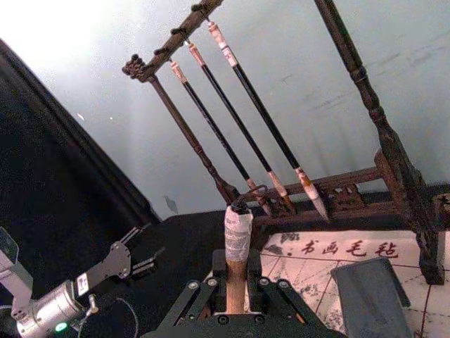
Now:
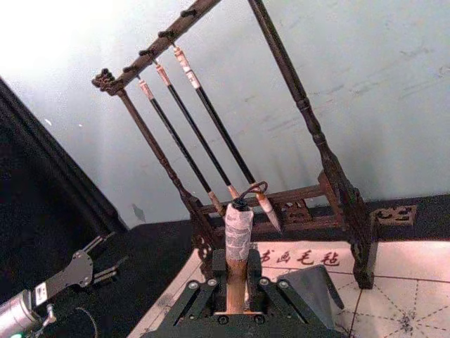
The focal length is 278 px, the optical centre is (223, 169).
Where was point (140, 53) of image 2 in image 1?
[172, 31]
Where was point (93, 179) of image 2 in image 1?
[125, 171]
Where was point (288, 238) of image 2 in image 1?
[337, 227]
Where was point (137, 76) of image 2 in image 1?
[168, 58]
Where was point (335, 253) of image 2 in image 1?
[392, 244]
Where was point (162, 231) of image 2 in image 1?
[196, 222]
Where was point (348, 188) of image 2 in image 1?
[410, 170]
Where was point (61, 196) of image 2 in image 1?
[96, 189]
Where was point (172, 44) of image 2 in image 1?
[206, 18]
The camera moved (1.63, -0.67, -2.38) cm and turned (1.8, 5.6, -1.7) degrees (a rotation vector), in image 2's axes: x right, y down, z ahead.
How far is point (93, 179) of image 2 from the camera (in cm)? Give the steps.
Same point in image 1: (125, 171)
Lens distortion: small
Corrected for the turn = (125, 171) rotated by (-1.8, -5.6, 1.7) degrees = (93, 177)
Parallax in y = 177 - 179 = -2 px, too small to triangulate
Depth ≈ 96.0 cm
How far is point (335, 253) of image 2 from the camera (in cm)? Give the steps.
Same point in image 1: (392, 244)
Lens distortion: small
Corrected for the turn = (392, 244) rotated by (-1.8, -5.6, 1.7) degrees = (356, 254)
Parallax in x = 356 - 335 = 21 px
Pixels from centre = 356 - 223 = 133 px
Depth = (focal length * move right - pixels from centre * move ahead) / parallax = (278 * 1.63 - 133 * (-2.38)) / 21 = (453.14 - (-316.54)) / 21 = 769.68 / 21 = 36.7 cm
